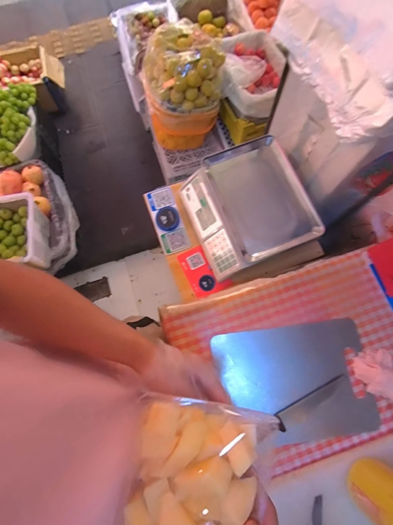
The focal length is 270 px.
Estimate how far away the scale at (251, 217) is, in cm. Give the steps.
Edges: (228, 148), (282, 270)
Actual size ≈ 38.4 cm
Apparent size = √((282 − 228)² + (270 − 148)²) = 133 px
Distance = focal length × actual size ÷ apparent size = 270 × 38.4 ÷ 133 = 78.0 cm
